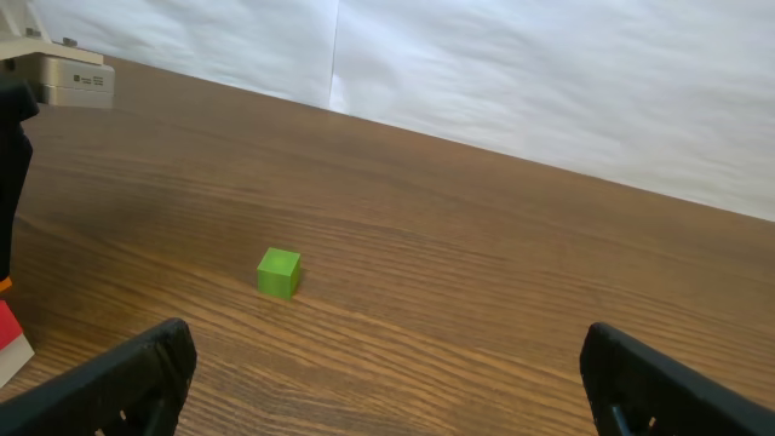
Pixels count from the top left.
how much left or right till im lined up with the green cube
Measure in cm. 8.6 to the left
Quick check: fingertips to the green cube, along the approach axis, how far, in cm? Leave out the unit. 17.6
